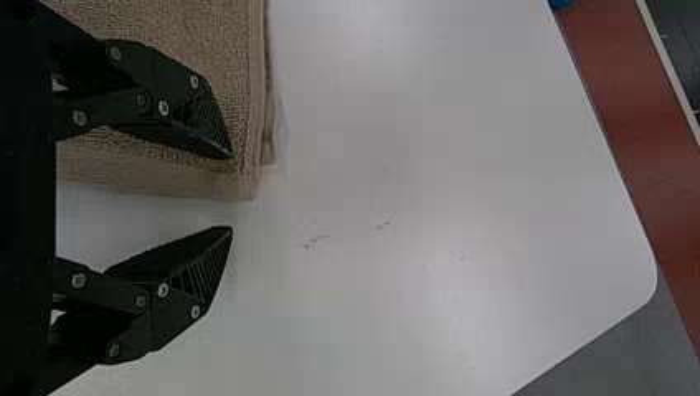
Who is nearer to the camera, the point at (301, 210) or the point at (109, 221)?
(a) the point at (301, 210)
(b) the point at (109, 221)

b

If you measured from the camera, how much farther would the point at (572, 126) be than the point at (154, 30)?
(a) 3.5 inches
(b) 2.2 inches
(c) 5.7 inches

c

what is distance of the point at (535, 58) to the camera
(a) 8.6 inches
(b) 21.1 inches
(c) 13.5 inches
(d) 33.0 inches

c

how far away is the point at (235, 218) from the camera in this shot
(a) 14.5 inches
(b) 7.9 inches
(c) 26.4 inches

b

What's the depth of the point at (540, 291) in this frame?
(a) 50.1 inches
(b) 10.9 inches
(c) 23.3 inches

b

